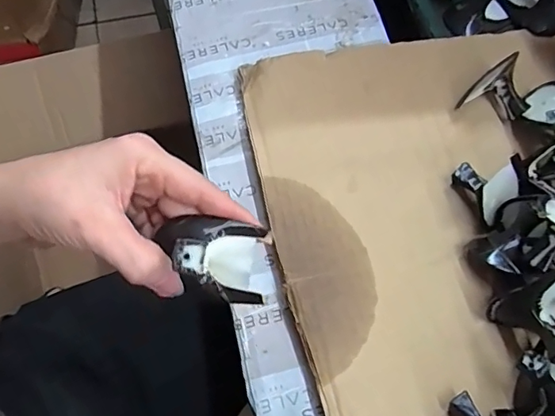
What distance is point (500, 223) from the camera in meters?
0.40

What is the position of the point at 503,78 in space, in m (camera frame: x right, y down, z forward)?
(0.195, -0.111, 0.424)

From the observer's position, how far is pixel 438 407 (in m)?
0.34

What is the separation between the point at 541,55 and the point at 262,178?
307 millimetres

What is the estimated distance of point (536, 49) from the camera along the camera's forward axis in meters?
0.48

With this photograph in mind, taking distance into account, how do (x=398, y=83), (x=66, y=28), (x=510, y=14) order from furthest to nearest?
(x=66, y=28) > (x=510, y=14) > (x=398, y=83)

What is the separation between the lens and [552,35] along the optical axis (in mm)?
483

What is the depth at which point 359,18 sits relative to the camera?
472mm

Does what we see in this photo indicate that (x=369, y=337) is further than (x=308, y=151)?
No

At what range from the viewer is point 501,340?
1.196 feet

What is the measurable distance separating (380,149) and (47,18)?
102.8 centimetres

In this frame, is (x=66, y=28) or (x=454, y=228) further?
(x=66, y=28)

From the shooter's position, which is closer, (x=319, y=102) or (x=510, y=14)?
(x=319, y=102)

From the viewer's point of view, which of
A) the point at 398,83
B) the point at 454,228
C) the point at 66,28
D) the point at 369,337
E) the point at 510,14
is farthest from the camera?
the point at 66,28

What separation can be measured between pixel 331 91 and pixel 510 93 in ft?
0.51

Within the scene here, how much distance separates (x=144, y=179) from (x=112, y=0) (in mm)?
1427

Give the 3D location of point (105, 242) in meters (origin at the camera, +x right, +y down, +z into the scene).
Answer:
(-0.087, 0.017, 0.249)

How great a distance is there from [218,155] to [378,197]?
139mm

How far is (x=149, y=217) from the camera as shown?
0.30 meters

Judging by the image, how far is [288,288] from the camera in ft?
1.17

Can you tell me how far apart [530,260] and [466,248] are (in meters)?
0.05

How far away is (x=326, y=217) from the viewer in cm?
38.3

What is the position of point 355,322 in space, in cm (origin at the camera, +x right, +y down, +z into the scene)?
(5.7, 8.3, 35.5)
